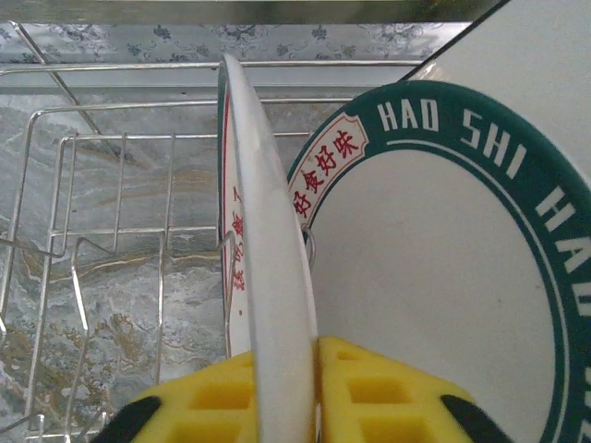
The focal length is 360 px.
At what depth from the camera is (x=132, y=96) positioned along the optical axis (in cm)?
26.5

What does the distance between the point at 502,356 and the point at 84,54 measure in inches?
13.05

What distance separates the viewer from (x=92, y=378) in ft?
0.721

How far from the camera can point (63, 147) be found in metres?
0.251

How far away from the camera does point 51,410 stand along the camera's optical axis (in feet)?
0.705

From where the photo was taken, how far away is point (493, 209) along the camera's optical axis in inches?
4.10

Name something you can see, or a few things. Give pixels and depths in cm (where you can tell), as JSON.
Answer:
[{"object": "small round white plate", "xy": [272, 277], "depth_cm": 6.7}, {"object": "silver wire dish rack", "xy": [120, 138]}]

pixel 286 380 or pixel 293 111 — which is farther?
pixel 293 111

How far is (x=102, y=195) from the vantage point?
0.247m

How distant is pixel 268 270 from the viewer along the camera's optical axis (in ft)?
0.218

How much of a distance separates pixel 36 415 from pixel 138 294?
0.089 m

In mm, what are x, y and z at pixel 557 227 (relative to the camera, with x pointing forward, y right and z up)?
(87, 63, -1)

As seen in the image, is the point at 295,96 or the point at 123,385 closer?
the point at 123,385

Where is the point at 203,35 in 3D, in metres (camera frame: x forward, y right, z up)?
(0.264, -0.069, 0.138)

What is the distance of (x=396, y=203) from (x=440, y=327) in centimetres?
4.8

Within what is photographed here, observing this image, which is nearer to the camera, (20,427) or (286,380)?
(286,380)

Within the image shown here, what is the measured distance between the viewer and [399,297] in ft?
0.459
